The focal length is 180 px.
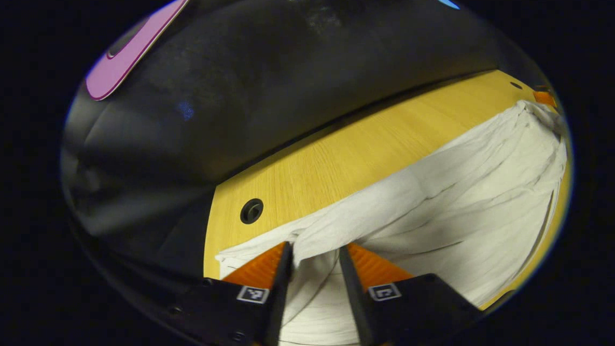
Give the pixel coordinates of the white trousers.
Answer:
(470,212)

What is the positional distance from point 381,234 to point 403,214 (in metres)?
0.029

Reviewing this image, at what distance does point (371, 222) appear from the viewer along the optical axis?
13.5 centimetres

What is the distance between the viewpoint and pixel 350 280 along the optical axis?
0.263 ft

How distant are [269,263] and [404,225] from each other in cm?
12.2

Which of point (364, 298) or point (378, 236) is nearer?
point (364, 298)

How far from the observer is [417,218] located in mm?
133

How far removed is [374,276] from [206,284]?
3.62 inches

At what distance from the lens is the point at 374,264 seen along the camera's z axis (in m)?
0.091

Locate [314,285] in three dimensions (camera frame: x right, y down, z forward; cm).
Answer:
(0.5, 12.1, 13.1)

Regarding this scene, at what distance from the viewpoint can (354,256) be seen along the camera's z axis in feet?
0.344

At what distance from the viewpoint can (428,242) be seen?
117 millimetres

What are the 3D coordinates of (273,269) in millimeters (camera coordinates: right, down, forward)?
(-22, 70, 93)

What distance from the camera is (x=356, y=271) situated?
3.38 inches

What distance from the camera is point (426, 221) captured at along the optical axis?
5.10 inches

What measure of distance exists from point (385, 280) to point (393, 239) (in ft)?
0.240
